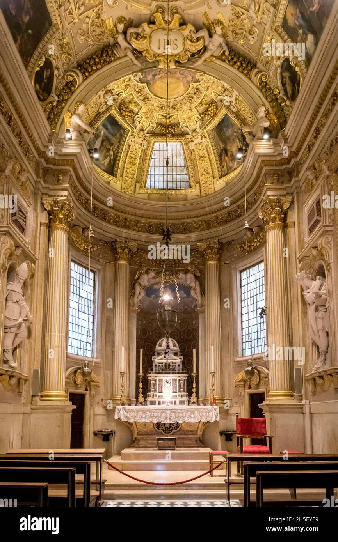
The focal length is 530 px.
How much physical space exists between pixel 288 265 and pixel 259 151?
333 cm

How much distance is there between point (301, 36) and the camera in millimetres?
12477

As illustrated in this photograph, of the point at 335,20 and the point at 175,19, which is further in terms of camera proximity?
the point at 175,19

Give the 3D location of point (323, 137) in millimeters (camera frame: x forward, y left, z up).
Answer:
(11844, -3438, 2969)

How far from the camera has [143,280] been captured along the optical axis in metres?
18.1

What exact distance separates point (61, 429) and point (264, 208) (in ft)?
25.8

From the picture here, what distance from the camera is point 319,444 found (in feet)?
38.5

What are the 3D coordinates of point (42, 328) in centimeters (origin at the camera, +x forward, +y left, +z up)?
(1376, 327, -150)

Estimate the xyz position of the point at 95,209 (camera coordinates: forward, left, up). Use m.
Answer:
(17.00, 2.34, 1.95)

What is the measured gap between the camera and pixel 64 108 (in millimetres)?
14969

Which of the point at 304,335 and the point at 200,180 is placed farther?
the point at 200,180

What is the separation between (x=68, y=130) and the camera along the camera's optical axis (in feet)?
49.8

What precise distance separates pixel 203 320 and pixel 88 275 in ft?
13.4

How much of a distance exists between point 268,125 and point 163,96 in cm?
394

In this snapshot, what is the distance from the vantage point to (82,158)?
1505 centimetres

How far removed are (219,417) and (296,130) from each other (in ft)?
28.0

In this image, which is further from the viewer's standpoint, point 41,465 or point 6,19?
point 6,19

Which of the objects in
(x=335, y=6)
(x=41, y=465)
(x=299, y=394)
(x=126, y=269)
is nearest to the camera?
(x=41, y=465)

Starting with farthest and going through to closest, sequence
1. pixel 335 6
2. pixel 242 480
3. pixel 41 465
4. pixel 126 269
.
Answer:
pixel 126 269 > pixel 335 6 > pixel 242 480 > pixel 41 465

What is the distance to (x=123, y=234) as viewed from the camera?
58.9 ft

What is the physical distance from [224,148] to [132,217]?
3882 mm

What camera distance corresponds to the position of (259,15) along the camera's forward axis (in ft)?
44.6

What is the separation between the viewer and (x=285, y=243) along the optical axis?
47.3 feet
